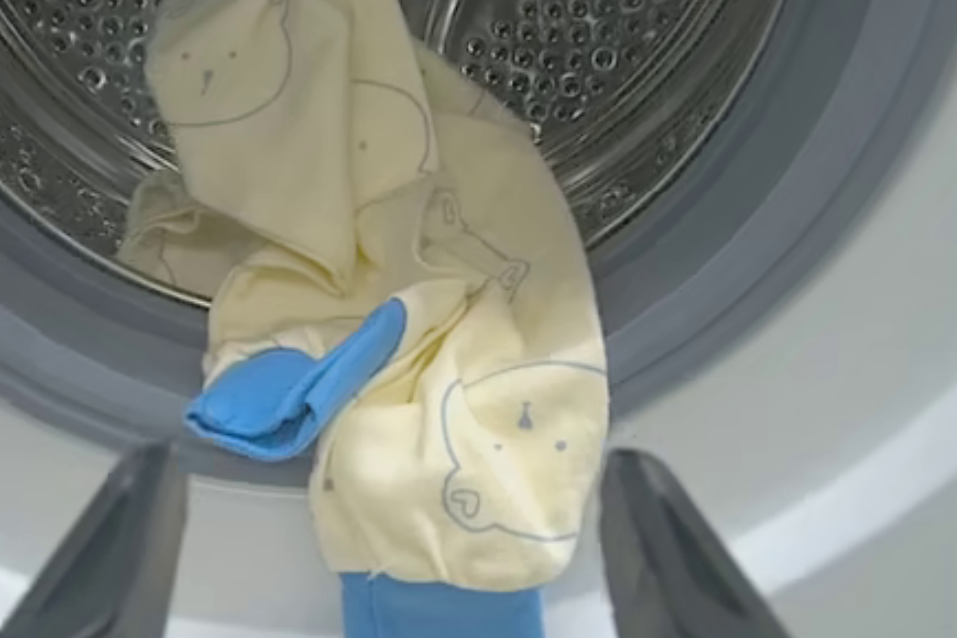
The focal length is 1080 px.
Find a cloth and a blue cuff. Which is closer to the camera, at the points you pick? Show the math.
Cloth: at (364, 199), depth ≈ 40.6 cm
Blue cuff: at (414, 621), depth ≈ 34.7 cm
Depths: 34.7 < 40.6
Answer: blue cuff
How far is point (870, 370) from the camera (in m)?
0.322
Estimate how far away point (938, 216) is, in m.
0.296
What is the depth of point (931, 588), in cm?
34.4
